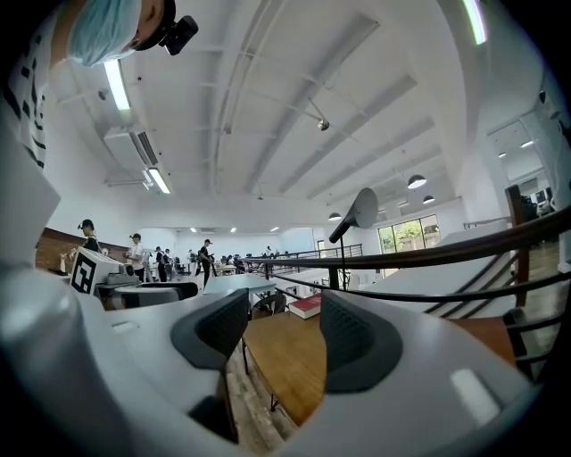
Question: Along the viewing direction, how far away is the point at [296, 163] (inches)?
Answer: roughly 166.8 in

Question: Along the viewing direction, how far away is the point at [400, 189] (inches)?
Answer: roughly 196.6 in

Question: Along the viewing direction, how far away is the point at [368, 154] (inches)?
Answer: roughly 149.2 in

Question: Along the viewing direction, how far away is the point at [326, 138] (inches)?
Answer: roughly 128.0 in

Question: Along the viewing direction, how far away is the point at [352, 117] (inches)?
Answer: roughly 98.1 in

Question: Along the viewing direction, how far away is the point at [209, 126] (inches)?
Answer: roughly 90.2 in

